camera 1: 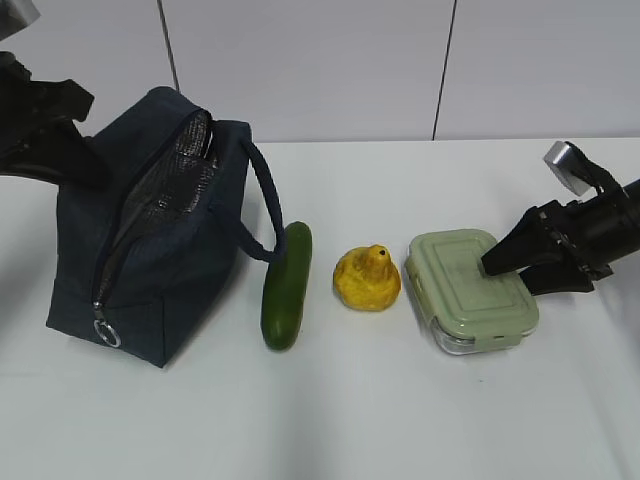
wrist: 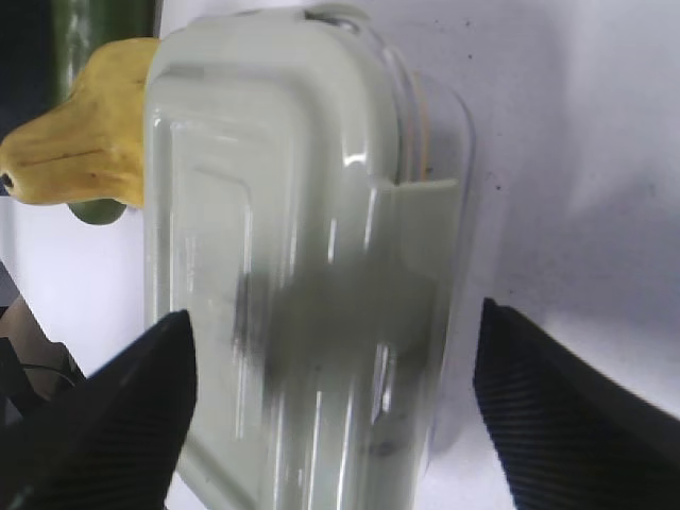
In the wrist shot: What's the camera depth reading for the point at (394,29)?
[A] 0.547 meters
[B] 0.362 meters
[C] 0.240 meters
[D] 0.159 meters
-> D
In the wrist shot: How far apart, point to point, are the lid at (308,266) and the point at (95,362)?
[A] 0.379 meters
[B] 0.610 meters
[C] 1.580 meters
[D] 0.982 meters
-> A
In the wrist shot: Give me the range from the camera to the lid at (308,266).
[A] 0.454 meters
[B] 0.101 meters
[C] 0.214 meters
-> B
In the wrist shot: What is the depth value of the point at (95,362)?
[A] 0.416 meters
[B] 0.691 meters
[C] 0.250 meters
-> A
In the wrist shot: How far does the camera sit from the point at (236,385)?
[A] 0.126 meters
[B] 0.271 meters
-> A
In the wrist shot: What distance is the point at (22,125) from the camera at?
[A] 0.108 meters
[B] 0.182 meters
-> B
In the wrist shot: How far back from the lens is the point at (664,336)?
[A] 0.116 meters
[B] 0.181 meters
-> A
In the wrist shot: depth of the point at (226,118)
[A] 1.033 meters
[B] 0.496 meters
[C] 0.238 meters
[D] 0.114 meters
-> D
